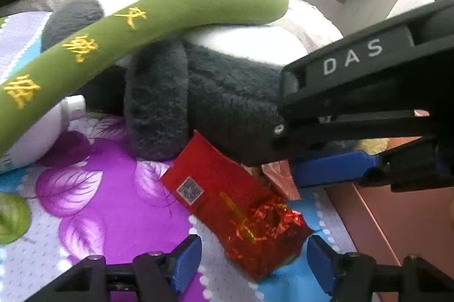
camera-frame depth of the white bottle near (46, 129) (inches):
5.2
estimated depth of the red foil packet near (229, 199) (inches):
6.7
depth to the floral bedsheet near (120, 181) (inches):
6.6
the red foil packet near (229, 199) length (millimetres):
99
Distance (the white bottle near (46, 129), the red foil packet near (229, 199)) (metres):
0.126
